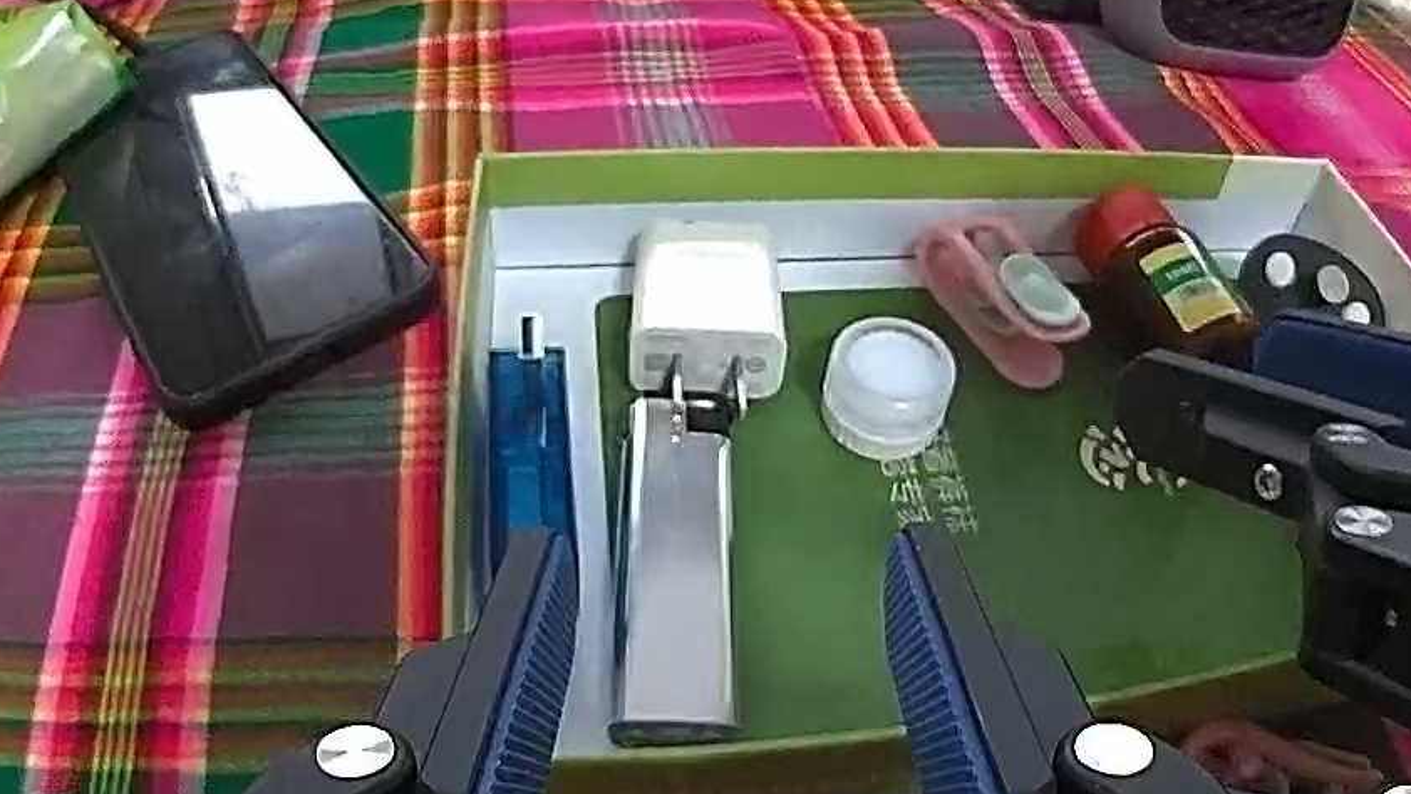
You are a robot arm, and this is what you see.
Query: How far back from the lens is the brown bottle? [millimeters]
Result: 233
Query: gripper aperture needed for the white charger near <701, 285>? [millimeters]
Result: 32
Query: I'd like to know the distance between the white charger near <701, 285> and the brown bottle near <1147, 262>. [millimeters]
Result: 107
